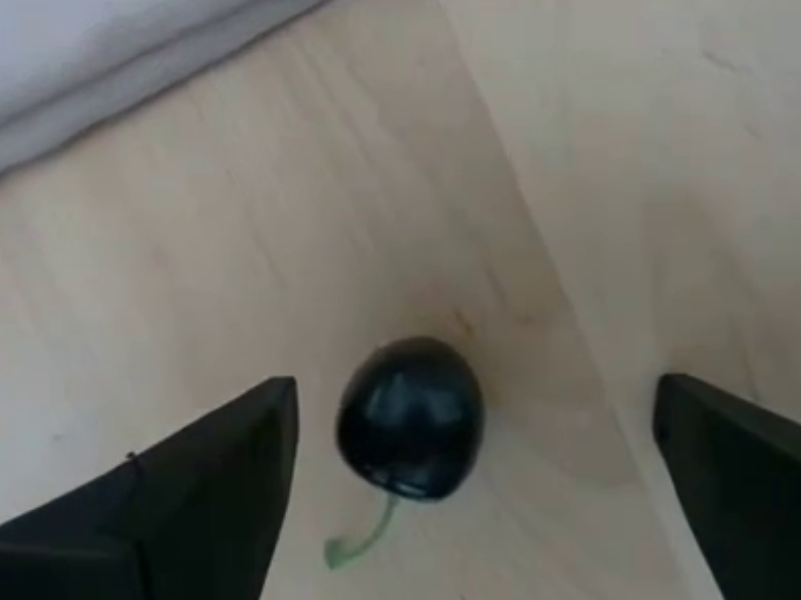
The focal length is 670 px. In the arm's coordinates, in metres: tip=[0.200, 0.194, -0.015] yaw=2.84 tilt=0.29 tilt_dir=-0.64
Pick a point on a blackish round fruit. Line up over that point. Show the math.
Blackish round fruit: at (411, 418)
Going straight down, the gripper lands at: (478, 402)
Offset right in the picture ≈ -0.007 m
Offset up in the picture ≈ 0.003 m
Picture right, in the arm's axes = (cos(yaw), sin(yaw)) = (cos(2.84), sin(2.84)) = (-0.955, 0.297)
Picture up, in the arm's axes = (-sin(yaw), cos(yaw)) = (-0.297, -0.955)
Move = offset right × picture right + offset up × picture up = -0.007 × (-0.955, 0.297) + 0.003 × (-0.297, -0.955) = (0.006, -0.005) m
Target = tip + move = (0.200, 0.194) + (0.006, -0.005) = (0.206, 0.189) m
Distance to move = √(0.006² + (-0.005)²) = 0.008 m
Lined up before moving (within 0.02 m)? 0.008 < 0.02, so yes
